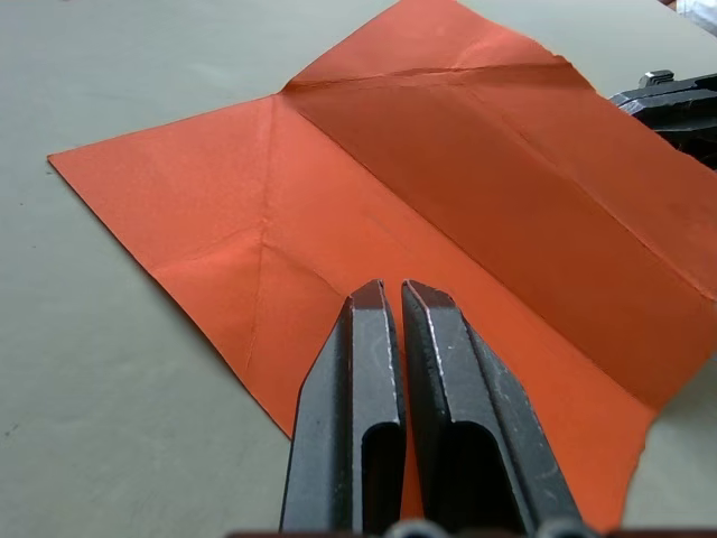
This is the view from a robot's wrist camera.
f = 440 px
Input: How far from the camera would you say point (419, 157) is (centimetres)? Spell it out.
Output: Fourteen centimetres.
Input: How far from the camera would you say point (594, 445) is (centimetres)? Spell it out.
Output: Ten centimetres.
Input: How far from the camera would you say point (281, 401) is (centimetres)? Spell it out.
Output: Nine centimetres.
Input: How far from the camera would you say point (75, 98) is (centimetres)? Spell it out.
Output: Thirteen centimetres.
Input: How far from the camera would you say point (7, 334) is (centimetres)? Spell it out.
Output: Nine centimetres.
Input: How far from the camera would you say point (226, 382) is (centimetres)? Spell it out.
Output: Nine centimetres.
